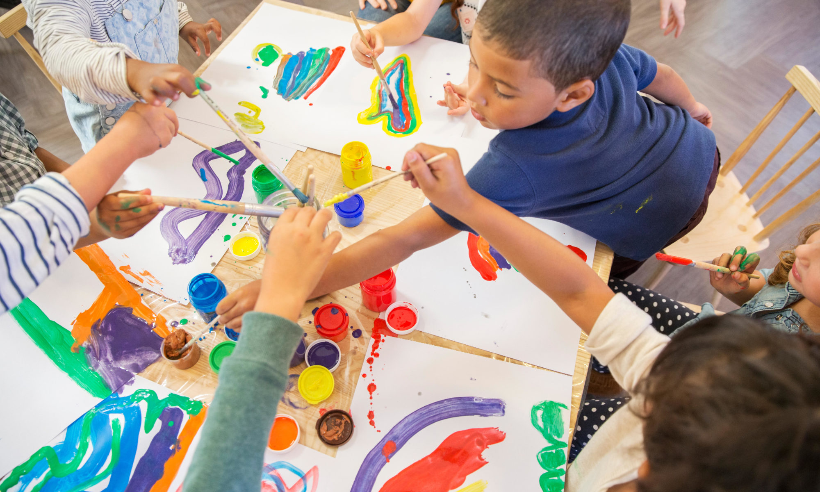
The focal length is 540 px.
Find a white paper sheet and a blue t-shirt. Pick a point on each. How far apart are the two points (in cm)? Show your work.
White paper sheet: pixel (493, 301), depth ≈ 69.7 cm
Blue t-shirt: pixel (605, 165), depth ≈ 67.3 cm
Offset in the image plane ≈ 21.9 cm
Depth offset = 69.7 - 67.3 = 2.4 cm
Total distance = sqrt(offset in the image plane^2 + depth offset^2) = sqrt(21.9^2 + 2.4^2) = 22.0 cm
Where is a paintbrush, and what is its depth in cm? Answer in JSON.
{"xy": [213, 206], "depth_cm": 55.7}
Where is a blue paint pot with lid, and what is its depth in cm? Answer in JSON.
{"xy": [206, 294], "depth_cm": 64.2}
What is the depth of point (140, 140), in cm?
61.3
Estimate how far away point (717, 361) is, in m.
0.416
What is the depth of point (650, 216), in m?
0.743
